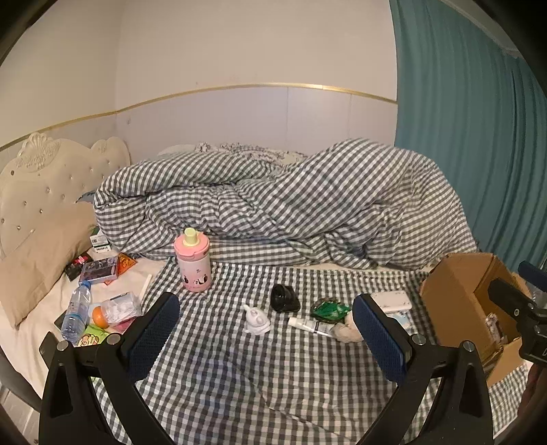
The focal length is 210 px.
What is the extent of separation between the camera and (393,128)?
1.072m

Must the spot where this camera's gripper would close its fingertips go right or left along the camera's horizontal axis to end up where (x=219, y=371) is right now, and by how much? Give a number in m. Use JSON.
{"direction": "left", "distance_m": 0.083}

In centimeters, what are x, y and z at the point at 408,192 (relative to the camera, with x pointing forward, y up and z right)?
(51.2, 12.4, 42.4)

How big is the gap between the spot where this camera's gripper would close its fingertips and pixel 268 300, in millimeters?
371

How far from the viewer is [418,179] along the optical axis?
518mm

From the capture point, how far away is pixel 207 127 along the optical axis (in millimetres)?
1224

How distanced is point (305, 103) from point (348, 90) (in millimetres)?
297

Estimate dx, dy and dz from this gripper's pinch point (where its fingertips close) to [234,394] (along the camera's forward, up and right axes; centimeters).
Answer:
(15.0, -23.7, -5.3)

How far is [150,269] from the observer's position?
22.09 inches

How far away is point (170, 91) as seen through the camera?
3.600 ft

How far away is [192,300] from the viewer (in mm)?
472

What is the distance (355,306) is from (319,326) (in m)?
0.338

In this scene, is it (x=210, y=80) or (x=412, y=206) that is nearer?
(x=412, y=206)

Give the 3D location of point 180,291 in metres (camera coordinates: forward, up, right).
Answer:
(0.500, -0.147, -0.220)

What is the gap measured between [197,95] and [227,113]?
0.257 meters

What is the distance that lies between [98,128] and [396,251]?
1870 millimetres

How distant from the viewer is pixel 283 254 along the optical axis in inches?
22.28

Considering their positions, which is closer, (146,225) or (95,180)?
(146,225)

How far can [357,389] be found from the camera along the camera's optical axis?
27.6cm

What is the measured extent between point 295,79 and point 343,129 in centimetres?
43.3

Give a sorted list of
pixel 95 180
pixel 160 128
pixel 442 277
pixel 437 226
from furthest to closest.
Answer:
pixel 160 128 > pixel 95 180 > pixel 437 226 > pixel 442 277

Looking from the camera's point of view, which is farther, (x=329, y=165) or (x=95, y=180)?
(x=95, y=180)

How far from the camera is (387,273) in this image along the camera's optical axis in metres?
0.521

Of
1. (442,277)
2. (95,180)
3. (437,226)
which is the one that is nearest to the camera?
(442,277)

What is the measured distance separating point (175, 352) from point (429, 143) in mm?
1823

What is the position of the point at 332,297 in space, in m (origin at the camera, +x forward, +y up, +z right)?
(0.476, -0.152, 0.161)

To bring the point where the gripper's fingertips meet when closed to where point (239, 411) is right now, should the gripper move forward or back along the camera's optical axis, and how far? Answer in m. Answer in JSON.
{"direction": "forward", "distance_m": 0.120}
